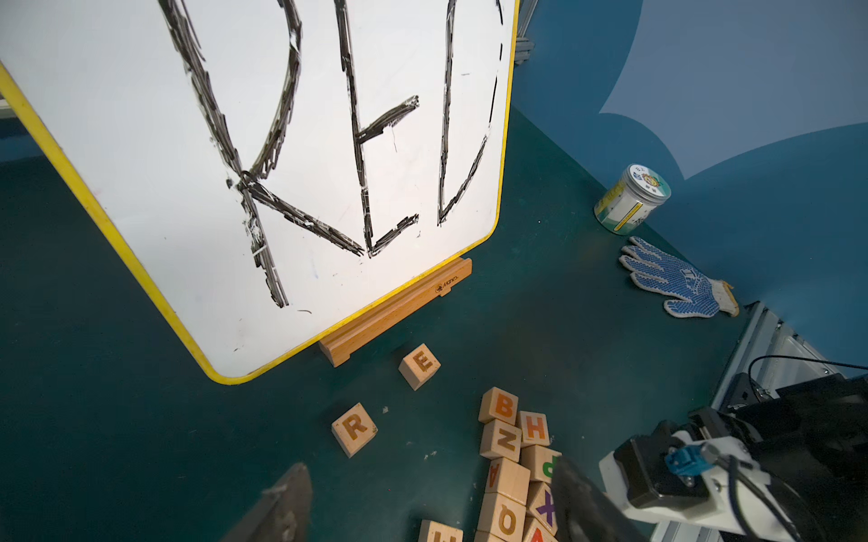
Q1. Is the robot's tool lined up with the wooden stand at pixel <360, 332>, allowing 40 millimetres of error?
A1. No.

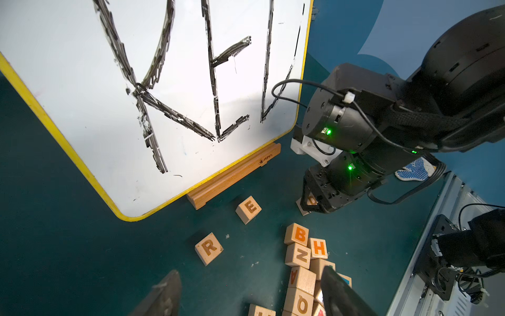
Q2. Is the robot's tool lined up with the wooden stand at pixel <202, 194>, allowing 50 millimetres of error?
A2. No.

